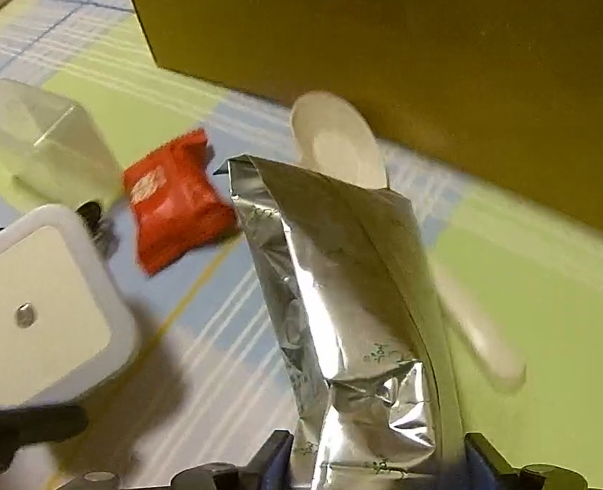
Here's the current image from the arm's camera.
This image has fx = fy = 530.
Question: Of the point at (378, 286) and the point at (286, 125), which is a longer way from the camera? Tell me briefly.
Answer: Looks like the point at (286, 125).

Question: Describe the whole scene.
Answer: A silver foil pouch sits between the gripper's fingers above a checked cloth in green, blue and white. Around it are a pale spoon, a small red packet, a translucent container and a white object with rounded corners. A large brownish-yellow surface fills the top right.

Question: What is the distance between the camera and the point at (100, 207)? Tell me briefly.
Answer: Depth: 9.5 inches.

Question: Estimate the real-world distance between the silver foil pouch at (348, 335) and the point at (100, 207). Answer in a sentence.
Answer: It comes to 6.7 inches.

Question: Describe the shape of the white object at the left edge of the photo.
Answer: It is roughly square with rounded corners.

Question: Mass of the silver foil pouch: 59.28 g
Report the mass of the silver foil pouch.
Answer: The silver foil pouch has a mass of 59.28 g.

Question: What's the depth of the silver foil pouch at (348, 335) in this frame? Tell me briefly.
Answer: Depth: 4.4 inches.

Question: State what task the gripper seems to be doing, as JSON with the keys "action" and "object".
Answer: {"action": "grasping", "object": "silver foil pouch"}

